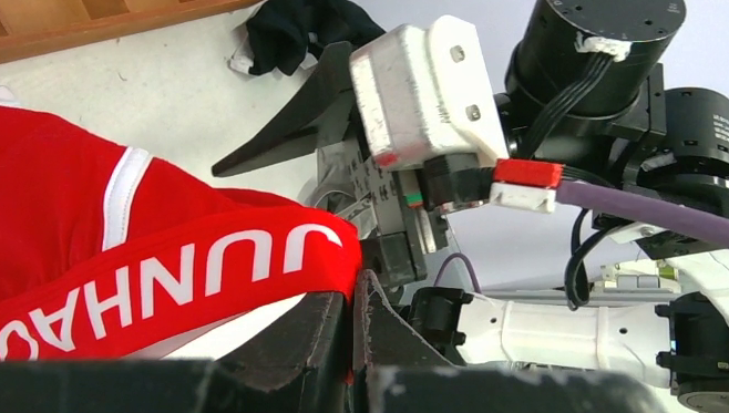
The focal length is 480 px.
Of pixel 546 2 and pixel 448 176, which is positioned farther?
pixel 546 2

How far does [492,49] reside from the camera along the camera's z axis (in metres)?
0.63

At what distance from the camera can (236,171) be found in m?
0.28

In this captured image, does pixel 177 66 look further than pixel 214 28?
No

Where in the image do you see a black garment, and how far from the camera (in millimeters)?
(305, 24), 510 millimeters

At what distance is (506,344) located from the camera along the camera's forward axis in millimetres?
478

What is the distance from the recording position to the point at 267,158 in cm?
27.0

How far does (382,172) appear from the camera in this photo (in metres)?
0.22

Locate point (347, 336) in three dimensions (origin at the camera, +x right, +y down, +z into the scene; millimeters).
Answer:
(-4, 30, 110)

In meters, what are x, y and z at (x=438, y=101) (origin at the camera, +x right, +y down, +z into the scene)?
(0.023, -0.032, 0.150)

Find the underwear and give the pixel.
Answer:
[44,217]

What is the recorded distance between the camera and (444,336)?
0.51 metres

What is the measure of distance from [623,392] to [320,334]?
0.06 m

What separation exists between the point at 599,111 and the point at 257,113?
36.5 cm

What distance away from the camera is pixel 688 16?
0.51 m

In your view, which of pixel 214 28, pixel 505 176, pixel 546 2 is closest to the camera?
pixel 505 176

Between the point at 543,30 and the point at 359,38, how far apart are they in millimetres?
364

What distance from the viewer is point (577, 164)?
0.793 feet

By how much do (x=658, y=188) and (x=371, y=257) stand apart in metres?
0.14
